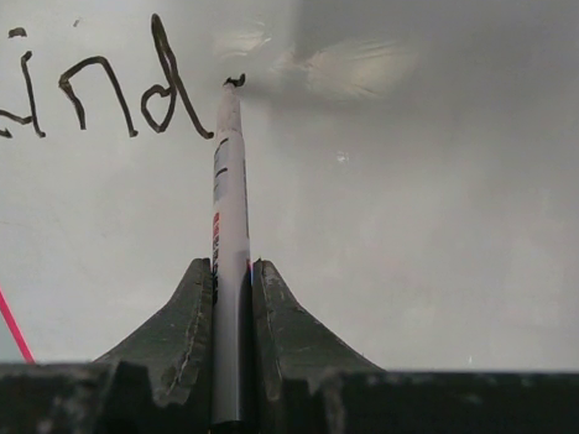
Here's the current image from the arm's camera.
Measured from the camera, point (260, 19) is 7 inches away.
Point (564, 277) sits 10 inches from the camera.
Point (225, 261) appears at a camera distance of 5 inches.
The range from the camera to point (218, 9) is 7 inches.
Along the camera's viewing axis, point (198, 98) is 8 inches out.
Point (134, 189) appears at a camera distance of 9 inches.
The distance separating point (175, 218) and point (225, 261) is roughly 4 inches.
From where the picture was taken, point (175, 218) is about 9 inches away.
